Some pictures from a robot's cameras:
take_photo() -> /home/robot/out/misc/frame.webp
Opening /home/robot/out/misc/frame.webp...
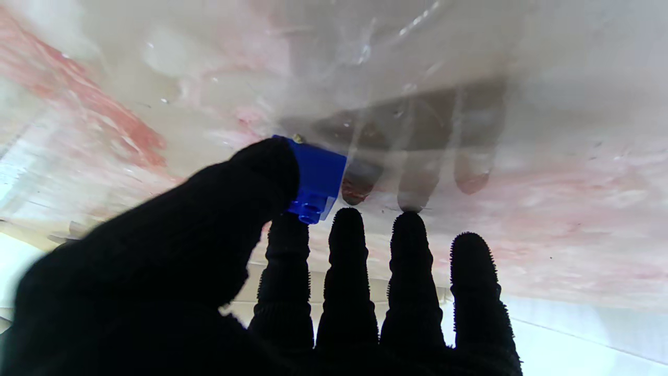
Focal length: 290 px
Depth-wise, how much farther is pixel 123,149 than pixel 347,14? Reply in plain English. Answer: How much farther pixel 123,149 is than pixel 347,14 from the camera: 9.2 cm.
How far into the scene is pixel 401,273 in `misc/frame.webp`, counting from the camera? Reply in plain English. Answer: As far as I can tell, pixel 401,273 in `misc/frame.webp` is 13.7 cm from the camera.
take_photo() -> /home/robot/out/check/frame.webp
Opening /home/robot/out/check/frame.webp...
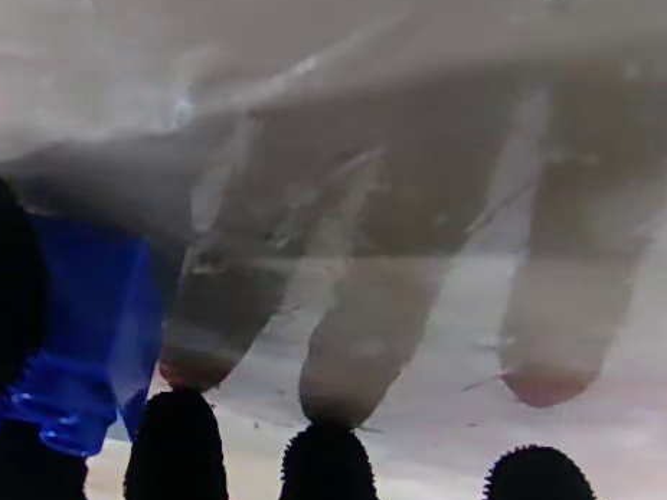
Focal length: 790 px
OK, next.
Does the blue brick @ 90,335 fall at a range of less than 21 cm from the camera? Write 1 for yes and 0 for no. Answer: 1
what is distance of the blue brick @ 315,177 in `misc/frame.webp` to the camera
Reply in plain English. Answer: The range from the camera to the blue brick @ 315,177 in `misc/frame.webp` is 11.6 cm.
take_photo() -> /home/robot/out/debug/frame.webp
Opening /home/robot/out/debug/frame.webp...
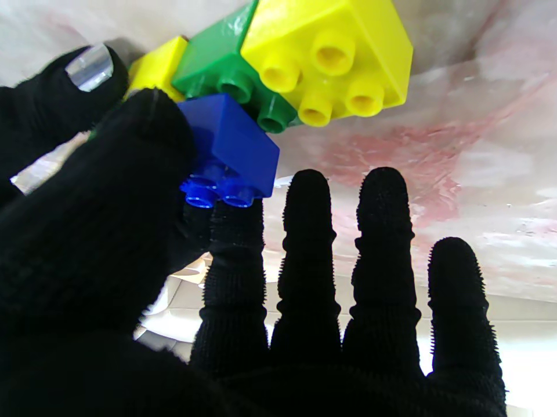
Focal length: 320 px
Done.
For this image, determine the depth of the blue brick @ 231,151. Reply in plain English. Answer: Looking through the camera, the blue brick @ 231,151 is about 10.2 cm away.
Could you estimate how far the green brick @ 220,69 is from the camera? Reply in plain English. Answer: The depth of the green brick @ 220,69 is 9.7 cm.
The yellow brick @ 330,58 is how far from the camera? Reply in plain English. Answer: From the lens, the yellow brick @ 330,58 is about 7.3 cm away.
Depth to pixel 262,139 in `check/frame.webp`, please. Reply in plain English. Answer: From the lens, pixel 262,139 in `check/frame.webp` is about 8.3 cm away.
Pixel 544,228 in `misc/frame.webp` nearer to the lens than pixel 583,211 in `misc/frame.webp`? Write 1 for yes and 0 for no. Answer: 0
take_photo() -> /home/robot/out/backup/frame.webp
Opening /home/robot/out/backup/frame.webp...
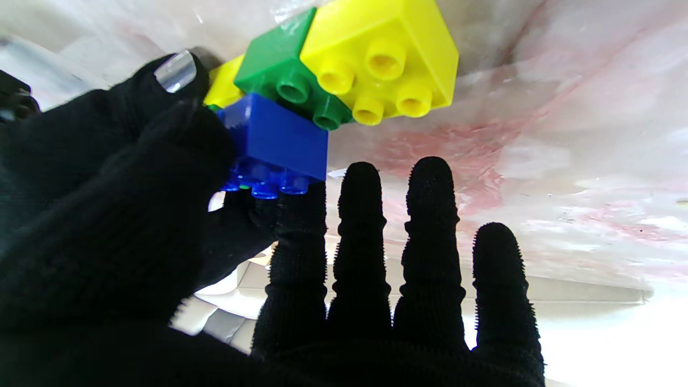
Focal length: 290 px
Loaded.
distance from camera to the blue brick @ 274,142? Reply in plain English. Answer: The blue brick @ 274,142 is at a depth of 9.3 cm.
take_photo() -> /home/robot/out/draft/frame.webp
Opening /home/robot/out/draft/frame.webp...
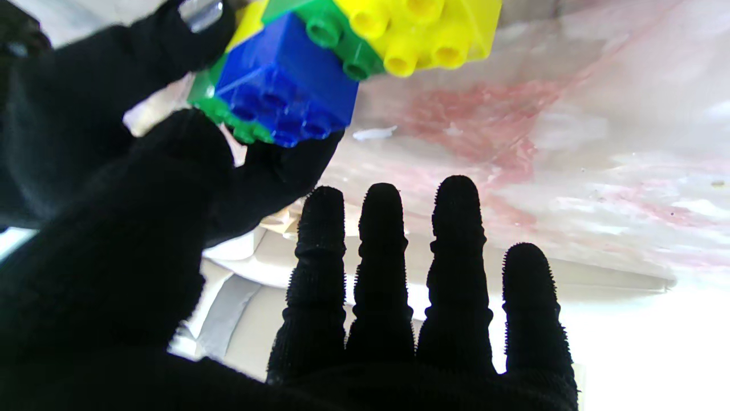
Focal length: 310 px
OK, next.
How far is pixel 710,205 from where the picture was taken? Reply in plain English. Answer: In camera coordinates, pixel 710,205 has a depth of 16.5 cm.
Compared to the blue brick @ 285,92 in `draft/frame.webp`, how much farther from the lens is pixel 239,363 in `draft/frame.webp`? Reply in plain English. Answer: Relative to the camera, pixel 239,363 in `draft/frame.webp` is deeper than the blue brick @ 285,92 in `draft/frame.webp` by 54.0 cm.
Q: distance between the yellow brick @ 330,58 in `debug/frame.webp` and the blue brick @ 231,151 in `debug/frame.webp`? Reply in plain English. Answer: Straight-line distance, the yellow brick @ 330,58 in `debug/frame.webp` to the blue brick @ 231,151 in `debug/frame.webp`: 4.3 cm.
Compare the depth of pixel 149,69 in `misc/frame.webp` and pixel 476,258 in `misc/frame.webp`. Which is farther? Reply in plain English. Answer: Of pixel 149,69 in `misc/frame.webp` and pixel 476,258 in `misc/frame.webp`, the one farther from the camera is pixel 476,258 in `misc/frame.webp`.
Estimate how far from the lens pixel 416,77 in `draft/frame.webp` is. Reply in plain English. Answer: The range from the camera to pixel 416,77 in `draft/frame.webp` is 13.3 cm.
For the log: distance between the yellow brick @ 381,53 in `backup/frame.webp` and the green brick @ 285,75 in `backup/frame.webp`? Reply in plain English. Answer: The yellow brick @ 381,53 in `backup/frame.webp` and the green brick @ 285,75 in `backup/frame.webp` sit about 3.2 cm from each other.
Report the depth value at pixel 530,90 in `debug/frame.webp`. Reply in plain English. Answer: The distance between the lens and pixel 530,90 in `debug/frame.webp` is 9.1 cm.
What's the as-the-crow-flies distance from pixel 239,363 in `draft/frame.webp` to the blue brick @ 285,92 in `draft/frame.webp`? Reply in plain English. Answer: A straight line from pixel 239,363 in `draft/frame.webp` to the blue brick @ 285,92 in `draft/frame.webp` would be 68.3 cm long.
